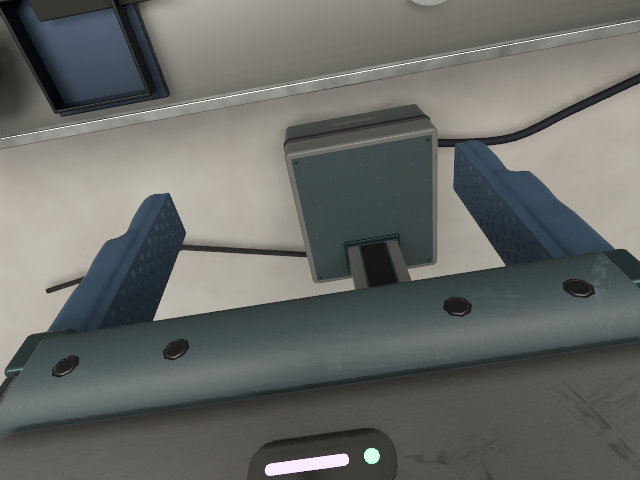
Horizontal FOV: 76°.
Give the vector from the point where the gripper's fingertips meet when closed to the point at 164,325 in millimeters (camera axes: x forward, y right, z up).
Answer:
(-84, -28, -36)

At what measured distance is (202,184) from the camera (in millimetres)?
1442

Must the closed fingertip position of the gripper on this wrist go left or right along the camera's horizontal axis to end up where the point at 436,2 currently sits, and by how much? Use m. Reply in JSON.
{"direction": "right", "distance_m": 0.135}

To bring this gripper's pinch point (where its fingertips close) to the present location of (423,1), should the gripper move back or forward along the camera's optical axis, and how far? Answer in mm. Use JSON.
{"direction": "forward", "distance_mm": 300}

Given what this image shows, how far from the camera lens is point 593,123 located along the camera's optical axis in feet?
4.57

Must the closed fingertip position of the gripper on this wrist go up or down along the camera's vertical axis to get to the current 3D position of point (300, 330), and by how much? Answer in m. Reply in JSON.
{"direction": "down", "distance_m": 0.036}

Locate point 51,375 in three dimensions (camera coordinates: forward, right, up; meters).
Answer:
(0.073, -0.048, -0.024)

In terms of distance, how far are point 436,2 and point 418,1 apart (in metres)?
0.02

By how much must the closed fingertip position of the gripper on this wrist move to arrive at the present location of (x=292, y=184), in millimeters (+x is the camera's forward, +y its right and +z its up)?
(1023, -78, 142)

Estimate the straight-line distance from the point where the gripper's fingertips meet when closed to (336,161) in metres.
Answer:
1.01

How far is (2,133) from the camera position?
52.9 centimetres

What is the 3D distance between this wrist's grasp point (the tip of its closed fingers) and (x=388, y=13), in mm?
405

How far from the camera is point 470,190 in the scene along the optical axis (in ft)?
0.47

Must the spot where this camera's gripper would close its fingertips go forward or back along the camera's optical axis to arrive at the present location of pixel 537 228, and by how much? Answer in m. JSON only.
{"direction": "back", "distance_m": 0.057}

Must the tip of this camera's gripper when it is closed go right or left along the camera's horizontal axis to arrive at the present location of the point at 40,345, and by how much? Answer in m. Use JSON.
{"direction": "left", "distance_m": 0.052}

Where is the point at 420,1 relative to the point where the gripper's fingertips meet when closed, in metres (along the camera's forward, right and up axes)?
(0.300, 0.117, 0.251)

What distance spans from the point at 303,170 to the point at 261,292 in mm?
754

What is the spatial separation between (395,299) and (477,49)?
511 mm

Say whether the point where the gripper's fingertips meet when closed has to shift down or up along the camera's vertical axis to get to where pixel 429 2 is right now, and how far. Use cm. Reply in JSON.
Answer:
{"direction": "up", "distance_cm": 25.0}

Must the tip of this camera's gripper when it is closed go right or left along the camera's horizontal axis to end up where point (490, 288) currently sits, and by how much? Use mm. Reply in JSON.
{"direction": "right", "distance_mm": 33}
